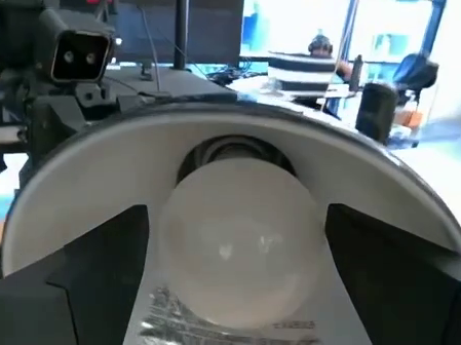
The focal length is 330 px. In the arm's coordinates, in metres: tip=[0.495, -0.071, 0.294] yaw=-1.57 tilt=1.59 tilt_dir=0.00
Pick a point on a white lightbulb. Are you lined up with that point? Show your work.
White lightbulb: pixel (232, 243)
Where the gripper would land if lowered straight down: (232, 286)
Gap right in the image ≈ -0.001 m
Gap up in the image ≈ 0.006 m
Image right, in the arm's axes = (cos(yaw), sin(yaw)) = (cos(-1.57), sin(-1.57)) = (0.001, -1.000)
Image up, in the arm's axes = (-sin(yaw), cos(yaw)) = (1.000, 0.001)
Move = gap right × image right + gap up × image up = -0.001 × (0.001, -1.000) + 0.006 × (1.000, 0.001) = (0.006, 0.001) m
Target = tip + move = (0.495, -0.071) + (0.006, 0.001) = (0.501, -0.070) m
Length of the move = √(0.006² + 0.001²) = 0.006 m
Lined up (within 0.02 m)? 0.006 < 0.02, so yes
